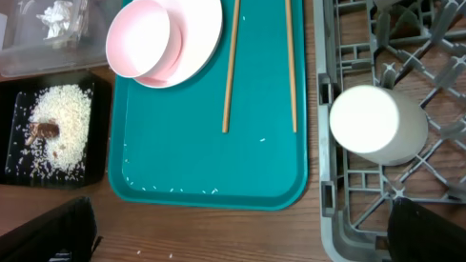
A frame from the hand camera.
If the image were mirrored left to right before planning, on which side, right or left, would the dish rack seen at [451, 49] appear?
Left
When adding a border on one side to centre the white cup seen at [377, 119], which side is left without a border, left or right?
Left
